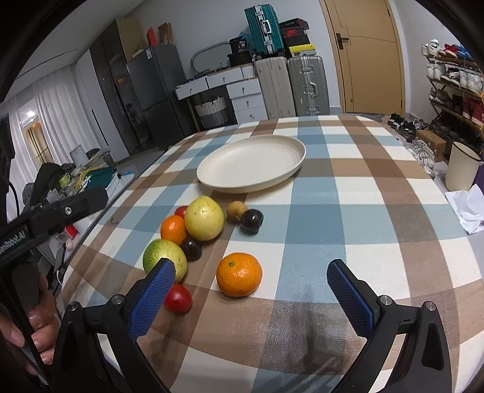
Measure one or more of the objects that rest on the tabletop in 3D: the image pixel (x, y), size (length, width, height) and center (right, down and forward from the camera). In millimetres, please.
1. dark purple fruit: [251, 220]; [26, 18, 22]; [12, 32, 215] mm

